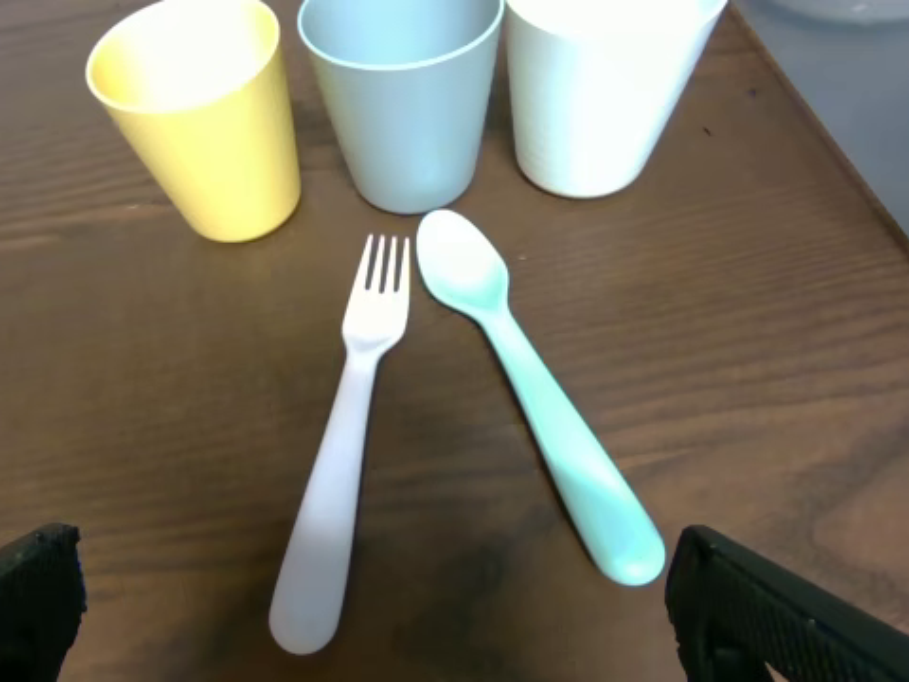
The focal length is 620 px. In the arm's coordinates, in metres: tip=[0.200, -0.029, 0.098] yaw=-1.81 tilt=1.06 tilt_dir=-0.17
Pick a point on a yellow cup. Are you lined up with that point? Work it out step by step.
Yellow cup: at (186, 76)
Spot straight below the gripper: (408, 655)
Offset right in the picture ≈ -0.087 m
Offset up in the picture ≈ 0.221 m
Picture right, in the arm's axes = (cos(yaw), sin(yaw)) = (cos(-1.81), sin(-1.81)) = (-0.237, -0.972)
Picture up, in the arm's axes = (-sin(yaw), cos(yaw)) = (0.972, -0.237)
Move = offset right × picture right + offset up × picture up = -0.087 × (-0.237, -0.972) + 0.221 × (0.972, -0.237) = (0.235, 0.032) m
New position = tip + move = (0.200, -0.029) + (0.235, 0.032) = (0.435, 0.003) m
Length of the move = √(0.235² + 0.032²) = 0.237 m
Lined up (within 0.02 m)? 0.237 ≥ 0.02, so no
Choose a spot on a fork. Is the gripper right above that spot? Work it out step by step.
Fork: at (309, 593)
Spot straight below the gripper: (408, 655)
Offset right in the picture ≈ -0.030 m
Offset up in the picture ≈ 0.017 m
Picture right, in the arm's axes = (cos(yaw), sin(yaw)) = (cos(-1.81), sin(-1.81)) = (-0.237, -0.972)
Picture up, in the arm's axes = (-sin(yaw), cos(yaw)) = (0.972, -0.237)
Move = offset right × picture right + offset up × picture up = -0.030 × (-0.237, -0.972) + 0.017 × (0.972, -0.237) = (0.024, 0.025) m
New position = tip + move = (0.200, -0.029) + (0.024, 0.025) = (0.224, -0.004) m
Length of the move = √(0.024² + 0.025²) = 0.035 m
Lined up (within 0.02 m)? 0.035 ≥ 0.02, so no
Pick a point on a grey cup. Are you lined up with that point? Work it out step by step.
Grey cup: at (409, 97)
Spot straight below the gripper: (408, 655)
Offset right in the picture ≈ 0.011 m
Offset up in the picture ≈ 0.171 m
Picture right, in the arm's axes = (cos(yaw), sin(yaw)) = (cos(-1.81), sin(-1.81)) = (-0.237, -0.972)
Picture up, in the arm's axes = (-sin(yaw), cos(yaw)) = (0.972, -0.237)
Move = offset right × picture right + offset up × picture up = 0.011 × (-0.237, -0.972) + 0.171 × (0.972, -0.237) = (0.164, -0.051) m
New position = tip + move = (0.200, -0.029) + (0.164, -0.051) = (0.364, -0.080) m
Length of the move = √(0.164² + (-0.051)²) = 0.172 m
Lined up (within 0.02 m)? 0.172 ≥ 0.02, so no
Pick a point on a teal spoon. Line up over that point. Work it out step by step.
Teal spoon: at (464, 271)
Spot straight below the gripper: (408, 655)
Offset right in the picture ≈ 0.028 m
Offset up in the picture ≈ 0.141 m
Picture right, in the arm's axes = (cos(yaw), sin(yaw)) = (cos(-1.81), sin(-1.81)) = (-0.237, -0.972)
Picture up, in the arm's axes = (-sin(yaw), cos(yaw)) = (0.972, -0.237)
Move = offset right × picture right + offset up × picture up = 0.028 × (-0.237, -0.972) + 0.141 × (0.972, -0.237) = (0.130, -0.061) m
New position = tip + move = (0.200, -0.029) + (0.130, -0.061) = (0.330, -0.090) m
Length of the move = √(0.130² + (-0.061)²) = 0.144 m
Lined up to begin with (within 0.02 m)? 0.144 ≥ 0.02, so no
